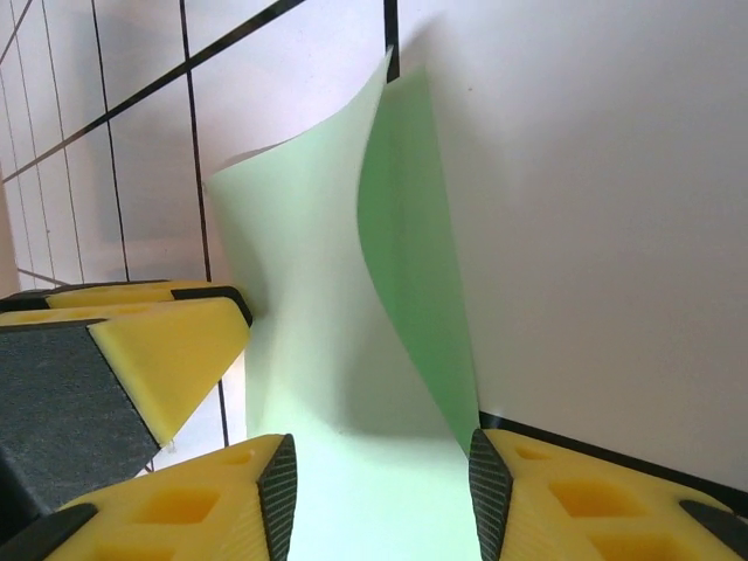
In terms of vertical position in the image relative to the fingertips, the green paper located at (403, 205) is further up.
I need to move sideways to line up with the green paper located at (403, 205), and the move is 0.2 in to the right.
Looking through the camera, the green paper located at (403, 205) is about 4.0 in away.
